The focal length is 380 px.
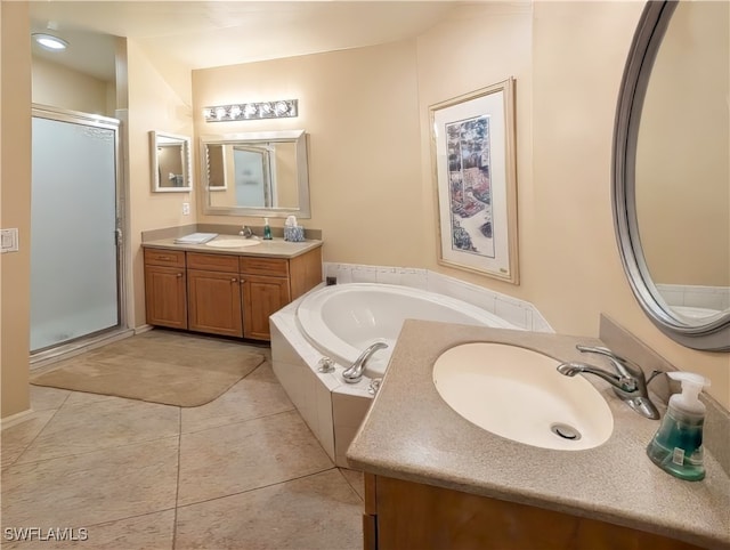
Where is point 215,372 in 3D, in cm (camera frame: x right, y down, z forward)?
(-108, 70, 272)

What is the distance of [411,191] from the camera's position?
3162 millimetres

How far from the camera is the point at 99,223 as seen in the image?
10.5 feet

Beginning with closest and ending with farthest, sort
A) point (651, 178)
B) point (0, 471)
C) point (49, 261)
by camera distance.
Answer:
point (651, 178)
point (0, 471)
point (49, 261)

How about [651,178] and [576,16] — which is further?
[576,16]

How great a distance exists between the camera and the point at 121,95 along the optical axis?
3172 mm

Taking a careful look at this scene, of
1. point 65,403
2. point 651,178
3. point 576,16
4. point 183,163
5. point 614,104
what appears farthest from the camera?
point 183,163

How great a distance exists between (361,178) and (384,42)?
1.09 m

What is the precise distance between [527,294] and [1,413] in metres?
2.92

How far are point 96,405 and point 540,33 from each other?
3167 mm

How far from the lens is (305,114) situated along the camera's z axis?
3.47 metres

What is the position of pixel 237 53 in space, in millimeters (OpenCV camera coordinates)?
(-1133, -1976, 3369)

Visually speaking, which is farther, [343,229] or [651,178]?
[343,229]

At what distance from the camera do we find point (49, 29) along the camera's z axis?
9.62 ft

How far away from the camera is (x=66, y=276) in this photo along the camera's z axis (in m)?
3.01

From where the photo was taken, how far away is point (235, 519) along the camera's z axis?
1.47 meters

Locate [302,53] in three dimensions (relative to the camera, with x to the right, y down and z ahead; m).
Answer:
(-0.55, -1.96, 3.34)

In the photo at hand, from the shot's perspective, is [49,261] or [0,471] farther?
[49,261]

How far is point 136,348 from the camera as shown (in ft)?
10.2

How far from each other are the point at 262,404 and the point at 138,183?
233cm

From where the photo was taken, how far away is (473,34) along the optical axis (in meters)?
2.39

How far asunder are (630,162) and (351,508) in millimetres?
1566

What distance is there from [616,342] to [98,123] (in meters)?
3.76
